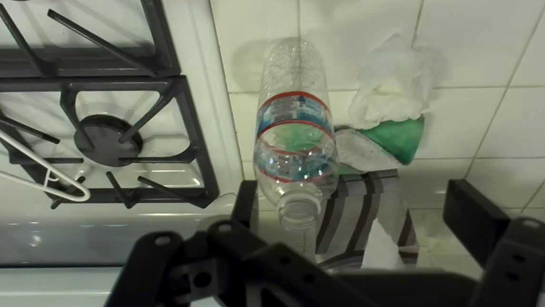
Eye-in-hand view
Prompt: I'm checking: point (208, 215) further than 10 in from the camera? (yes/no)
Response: yes

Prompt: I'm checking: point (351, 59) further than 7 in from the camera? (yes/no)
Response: yes

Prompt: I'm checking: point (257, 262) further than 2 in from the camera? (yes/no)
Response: yes

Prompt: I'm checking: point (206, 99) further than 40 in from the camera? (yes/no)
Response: no

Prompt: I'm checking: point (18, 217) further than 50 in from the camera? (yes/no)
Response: no

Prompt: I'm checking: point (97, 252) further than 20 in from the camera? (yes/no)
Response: yes

